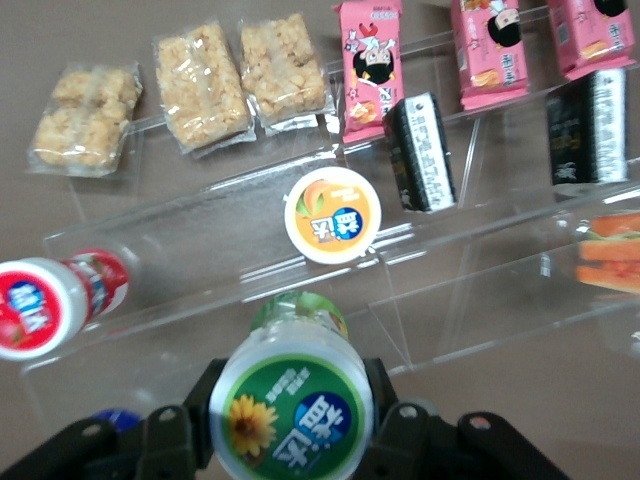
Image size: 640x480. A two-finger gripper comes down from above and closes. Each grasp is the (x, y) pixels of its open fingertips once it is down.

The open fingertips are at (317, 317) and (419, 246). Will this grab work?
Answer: No

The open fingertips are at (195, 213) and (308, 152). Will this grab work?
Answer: No

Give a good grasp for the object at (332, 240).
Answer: [[326, 276], [333, 155]]

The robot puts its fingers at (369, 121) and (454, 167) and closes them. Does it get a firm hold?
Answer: Yes

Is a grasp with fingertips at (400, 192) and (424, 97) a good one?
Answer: No

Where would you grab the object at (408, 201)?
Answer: [[372, 164], [454, 144]]

